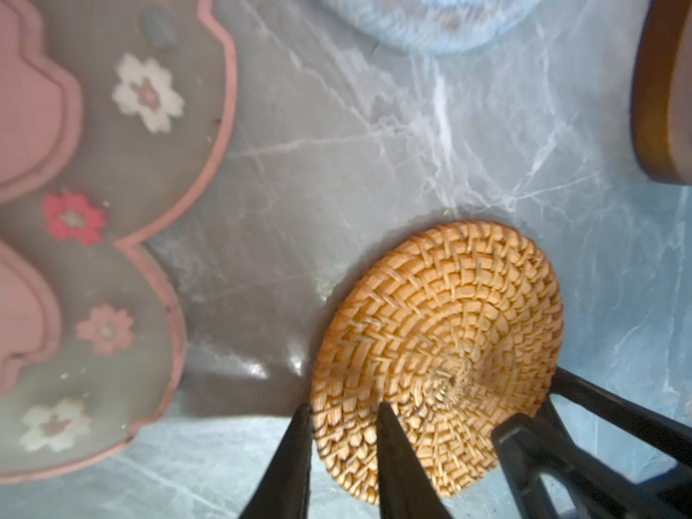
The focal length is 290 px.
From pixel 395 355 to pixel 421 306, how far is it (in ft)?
0.06

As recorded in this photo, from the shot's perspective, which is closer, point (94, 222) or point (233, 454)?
point (94, 222)

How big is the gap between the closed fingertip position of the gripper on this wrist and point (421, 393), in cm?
2.9

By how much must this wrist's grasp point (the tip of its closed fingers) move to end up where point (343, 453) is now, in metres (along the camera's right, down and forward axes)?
(-0.001, 0.013, 0.003)

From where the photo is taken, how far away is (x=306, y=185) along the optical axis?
7.6 cm

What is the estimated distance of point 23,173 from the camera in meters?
0.06

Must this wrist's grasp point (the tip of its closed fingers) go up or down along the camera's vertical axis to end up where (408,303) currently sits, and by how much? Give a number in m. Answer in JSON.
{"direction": "up", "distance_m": 0.036}

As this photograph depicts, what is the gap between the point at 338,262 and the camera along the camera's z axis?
0.09 metres

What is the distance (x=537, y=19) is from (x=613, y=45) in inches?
1.47

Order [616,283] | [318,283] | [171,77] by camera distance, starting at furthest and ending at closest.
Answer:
[616,283]
[318,283]
[171,77]

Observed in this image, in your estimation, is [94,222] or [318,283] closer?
[94,222]

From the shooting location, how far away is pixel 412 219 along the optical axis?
0.09 metres

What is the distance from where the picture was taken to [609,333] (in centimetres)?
16.3

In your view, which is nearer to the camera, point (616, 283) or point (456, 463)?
point (456, 463)

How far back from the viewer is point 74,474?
3.09 inches

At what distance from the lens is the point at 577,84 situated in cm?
9.8

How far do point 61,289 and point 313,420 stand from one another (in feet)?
0.24

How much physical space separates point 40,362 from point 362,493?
4.03 inches

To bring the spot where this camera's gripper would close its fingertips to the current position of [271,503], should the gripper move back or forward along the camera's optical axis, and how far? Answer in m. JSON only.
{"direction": "back", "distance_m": 0.036}

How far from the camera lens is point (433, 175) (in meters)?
0.09

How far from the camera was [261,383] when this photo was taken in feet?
0.30

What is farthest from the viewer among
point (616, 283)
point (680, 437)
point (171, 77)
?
point (616, 283)

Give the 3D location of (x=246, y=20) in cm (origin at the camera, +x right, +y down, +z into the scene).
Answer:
(-2.1, -4.7, 6.0)

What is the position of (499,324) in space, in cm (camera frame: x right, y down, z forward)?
(5.8, 2.3, 11.0)

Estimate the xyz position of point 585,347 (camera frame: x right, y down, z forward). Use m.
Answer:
(0.130, 0.044, 0.157)

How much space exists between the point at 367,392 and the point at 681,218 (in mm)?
188

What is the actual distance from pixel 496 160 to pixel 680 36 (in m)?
0.07
